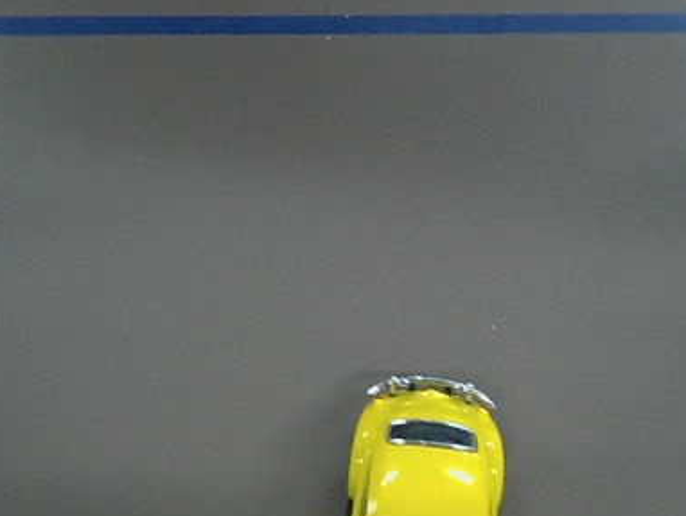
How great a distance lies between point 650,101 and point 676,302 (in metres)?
0.088

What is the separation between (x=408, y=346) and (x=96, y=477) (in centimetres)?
11.3

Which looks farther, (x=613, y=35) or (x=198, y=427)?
(x=613, y=35)

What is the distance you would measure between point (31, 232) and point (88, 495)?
103 mm

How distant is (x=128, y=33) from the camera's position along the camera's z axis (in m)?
0.353

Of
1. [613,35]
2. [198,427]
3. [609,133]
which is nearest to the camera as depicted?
[198,427]

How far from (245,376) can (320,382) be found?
26 mm

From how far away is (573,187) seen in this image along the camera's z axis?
12.40 inches

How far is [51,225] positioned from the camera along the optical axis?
314 millimetres

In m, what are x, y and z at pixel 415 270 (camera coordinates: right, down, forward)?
(0.027, 0.005, 0.301)

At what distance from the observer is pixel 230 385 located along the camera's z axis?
28.4 cm

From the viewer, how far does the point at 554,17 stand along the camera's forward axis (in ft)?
1.154

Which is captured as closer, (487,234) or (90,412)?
(90,412)

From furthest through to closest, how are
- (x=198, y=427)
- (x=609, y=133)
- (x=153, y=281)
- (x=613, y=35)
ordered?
(x=613, y=35), (x=609, y=133), (x=153, y=281), (x=198, y=427)

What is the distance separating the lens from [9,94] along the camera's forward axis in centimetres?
34.1

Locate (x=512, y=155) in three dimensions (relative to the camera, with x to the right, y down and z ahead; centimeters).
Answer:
(6.6, -4.0, 32.2)

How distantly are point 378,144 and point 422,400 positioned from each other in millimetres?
110

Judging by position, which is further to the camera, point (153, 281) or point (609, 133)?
point (609, 133)

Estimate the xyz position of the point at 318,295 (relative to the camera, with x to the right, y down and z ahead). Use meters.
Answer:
(-0.009, 0.014, 0.298)

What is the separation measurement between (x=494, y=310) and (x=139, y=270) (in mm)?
130

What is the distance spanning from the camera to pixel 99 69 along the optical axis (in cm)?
34.5

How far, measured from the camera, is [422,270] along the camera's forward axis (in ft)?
0.989

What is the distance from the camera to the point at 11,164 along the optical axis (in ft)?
1.070
